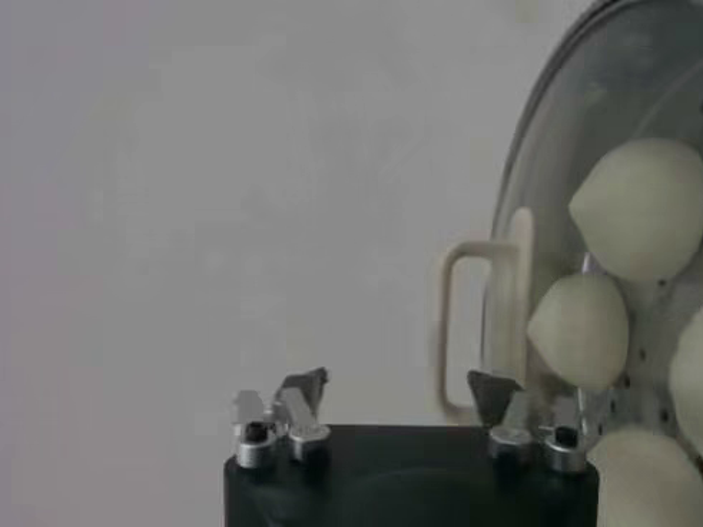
From the camera, how far is pixel (143,274)? In centimetres, please. Format: JSON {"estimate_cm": 60.8}
What distance separates pixel (222,448) from pixel (143,274)? In centimetres, please. Format: JSON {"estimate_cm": 23.8}
Give the 3D distance separating pixel (171,172) and pixel (78,413). In centimetres, please. Format: JSON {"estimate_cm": 32.4}
From pixel (136,89), how far is pixel (301,43)? In centimetres, please. Format: JSON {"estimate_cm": 21.9}
What's the range from the camera to pixel (136,89)? In centimetres, please. Format: JSON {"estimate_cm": 61.5}
If I'm looking through this camera, how far away is pixel (478,262)? In centimetres, please. Format: JSON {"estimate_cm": 56.7}
